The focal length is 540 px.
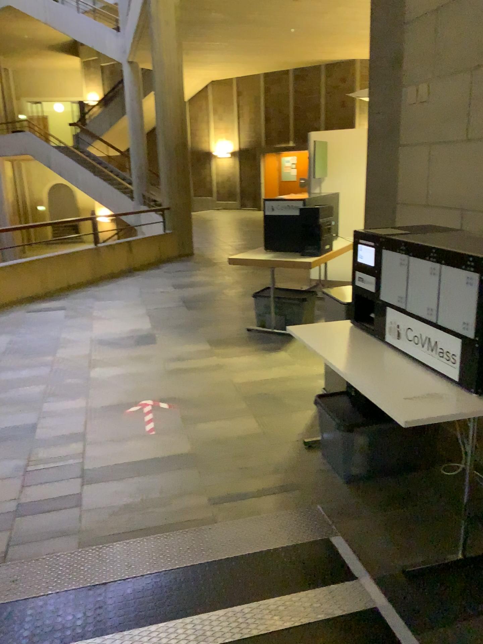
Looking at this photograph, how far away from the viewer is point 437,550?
2.19 m

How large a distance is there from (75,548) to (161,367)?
2113 mm

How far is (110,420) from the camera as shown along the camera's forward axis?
3.45 meters

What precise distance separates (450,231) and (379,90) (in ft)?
3.86

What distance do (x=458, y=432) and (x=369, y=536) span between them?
2.46 ft

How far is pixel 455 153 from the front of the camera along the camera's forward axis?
3232 mm

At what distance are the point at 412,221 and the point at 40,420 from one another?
287 cm

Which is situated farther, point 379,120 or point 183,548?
point 379,120

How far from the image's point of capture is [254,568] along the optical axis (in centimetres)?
210

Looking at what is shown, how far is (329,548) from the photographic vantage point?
2.20 m

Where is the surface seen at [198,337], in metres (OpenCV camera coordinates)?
(-0.39, 0.20, 4.95)

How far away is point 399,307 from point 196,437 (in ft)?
4.90

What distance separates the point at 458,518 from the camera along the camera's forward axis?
94.0 inches

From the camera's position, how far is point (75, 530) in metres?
2.40

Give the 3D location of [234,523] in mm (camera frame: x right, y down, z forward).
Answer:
(-29, 938, 2412)

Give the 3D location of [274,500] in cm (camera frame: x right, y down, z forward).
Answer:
(16, 89, 257)

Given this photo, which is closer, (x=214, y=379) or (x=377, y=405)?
(x=377, y=405)

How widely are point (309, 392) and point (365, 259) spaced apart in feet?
4.67

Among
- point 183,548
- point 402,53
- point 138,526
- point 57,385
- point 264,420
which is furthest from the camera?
point 57,385

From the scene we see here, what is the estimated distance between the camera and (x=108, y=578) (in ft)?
6.84

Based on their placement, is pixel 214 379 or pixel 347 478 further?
pixel 214 379

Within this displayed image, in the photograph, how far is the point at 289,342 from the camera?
4750 millimetres

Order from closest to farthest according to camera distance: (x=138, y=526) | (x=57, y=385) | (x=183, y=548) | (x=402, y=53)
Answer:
(x=183, y=548) → (x=138, y=526) → (x=402, y=53) → (x=57, y=385)
